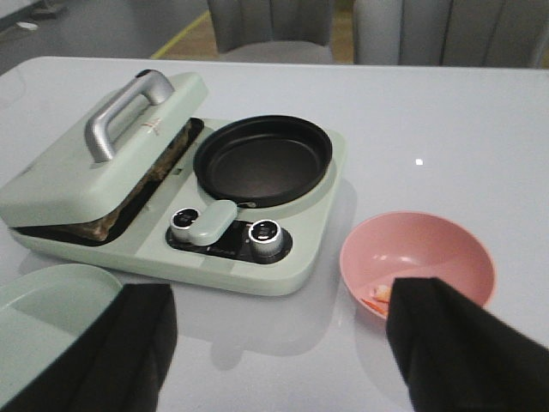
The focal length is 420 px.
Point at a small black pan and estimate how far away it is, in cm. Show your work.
Position in the image: (263, 160)
Edges: (194, 161), (329, 161)
Size in the image = 329 - 194 = 135 px
Physical size ≈ 16.0 cm
Distance from the camera = focal length · physical size / size in the image = 420 · 16.0 / 135 = 49.8 cm
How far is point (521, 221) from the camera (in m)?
0.478
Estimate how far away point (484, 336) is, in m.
0.077
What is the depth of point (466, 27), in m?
1.120
